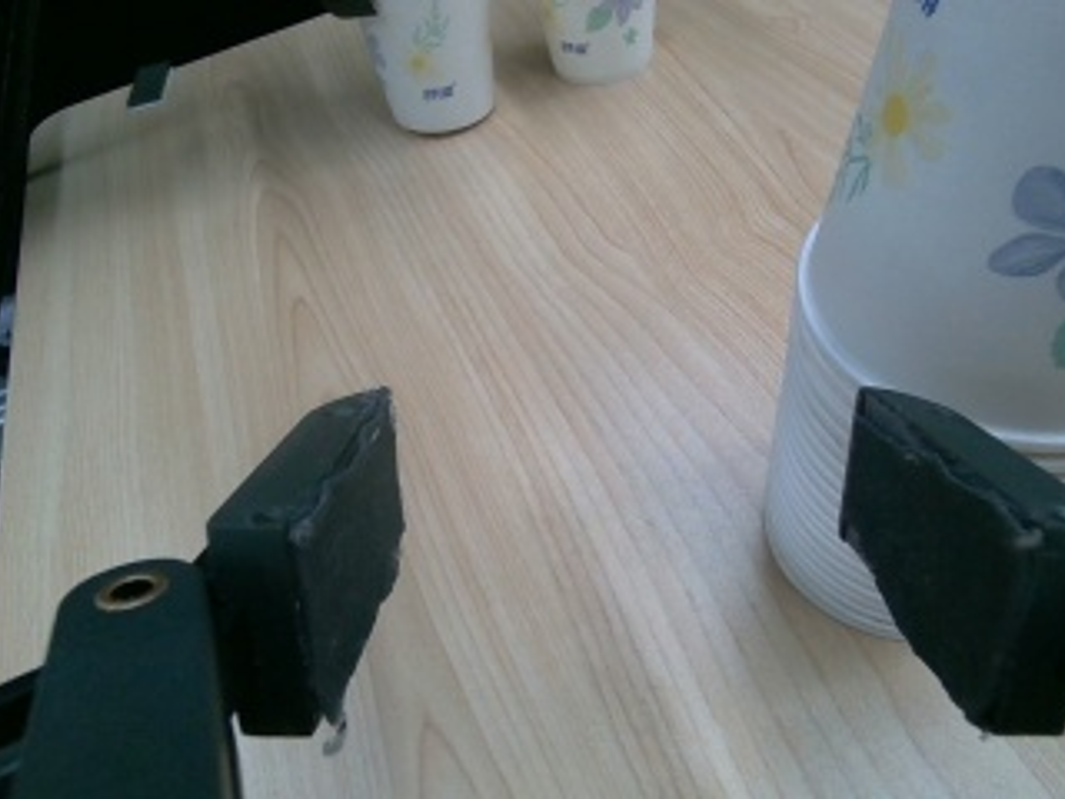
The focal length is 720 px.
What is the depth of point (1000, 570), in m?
0.069
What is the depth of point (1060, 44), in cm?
7.8
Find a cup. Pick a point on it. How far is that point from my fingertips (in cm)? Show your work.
Where the fingertips would meet: pixel (621, 454), depth ≈ 11.2 cm
Cup: pixel (427, 34), depth ≈ 32.3 cm
Forward = object depth - fingertip depth = 32.3 - 11.2 = 21.1 cm
Right of the fingertips ≈ -7.0 cm
Down from the fingertips ≈ -17.3 cm
Straight-line distance = sqrt(forward^2 + right^2 + down^2) = sqrt(21.1^2 + (-7.0)^2 + (-17.3)^2) = 28.2 cm
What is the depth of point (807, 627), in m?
0.193
